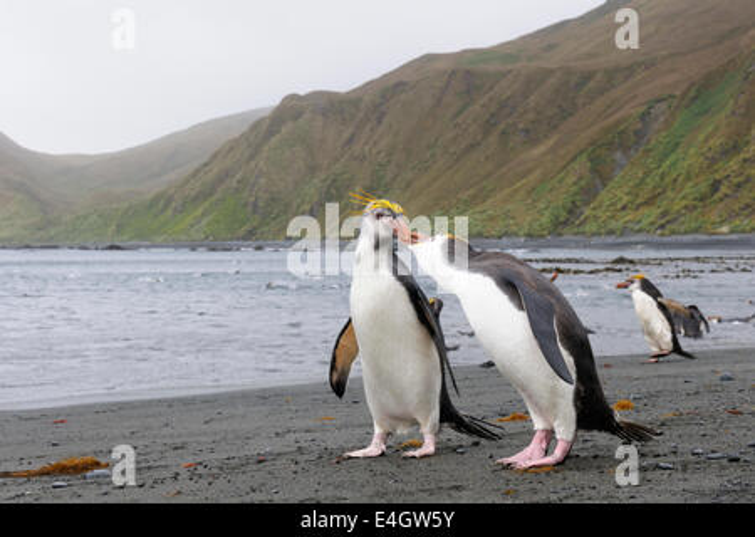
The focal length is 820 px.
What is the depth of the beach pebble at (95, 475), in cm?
553.9
